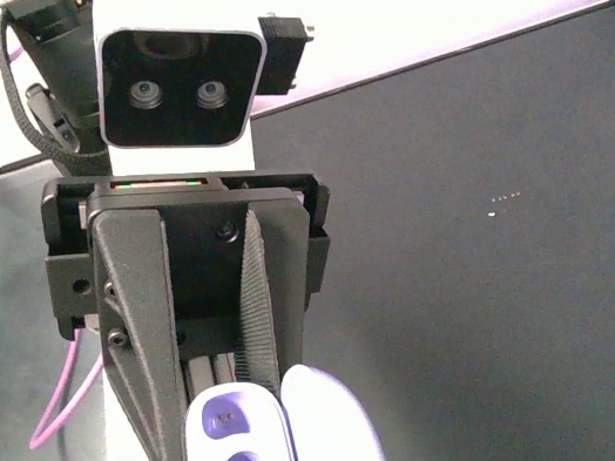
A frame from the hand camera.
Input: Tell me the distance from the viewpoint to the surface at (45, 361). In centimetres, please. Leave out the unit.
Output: 50.3
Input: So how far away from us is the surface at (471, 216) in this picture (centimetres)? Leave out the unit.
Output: 57.3
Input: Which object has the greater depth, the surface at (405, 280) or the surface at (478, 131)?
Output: surface at (478, 131)
